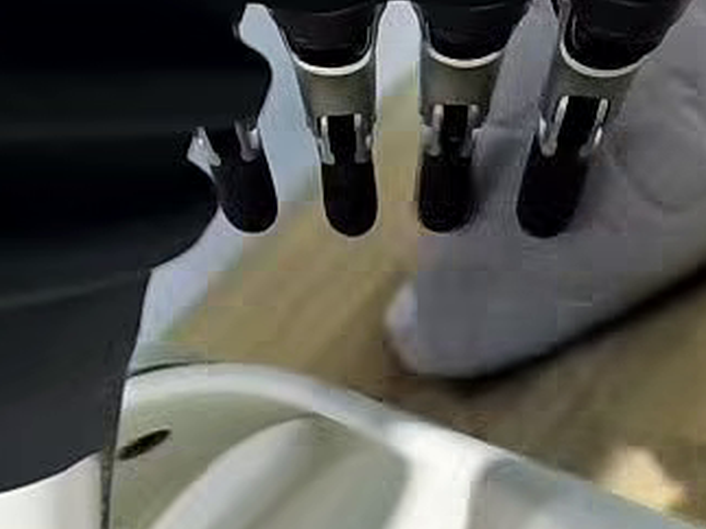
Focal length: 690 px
Let me know the depth of pixel (33,92). (in centimetres)
5.2 centimeters
Which has more distance from the camera: pixel (674,33) or pixel (55,368)?
pixel (674,33)
Give me the range from the camera to pixel (613,514). (in centimetres)
10.2 centimeters
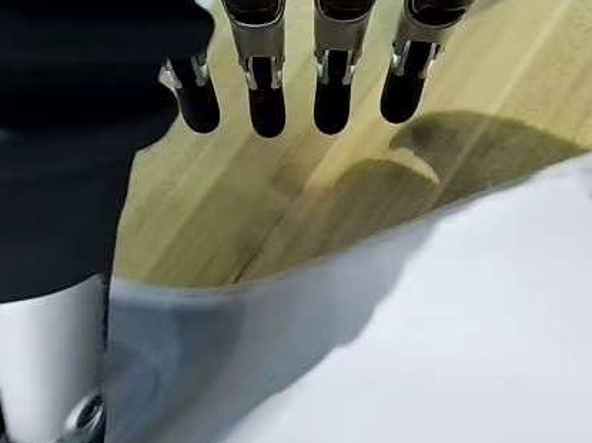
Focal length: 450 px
Let me know the depth of pixel (84,366). (in centimetres)
8.0 centimeters
Which has more distance from the camera: pixel (490,442) or pixel (537,153)?
pixel (537,153)
Give me the range from the camera to pixel (393,306). (in centimetres)
12.6 centimeters
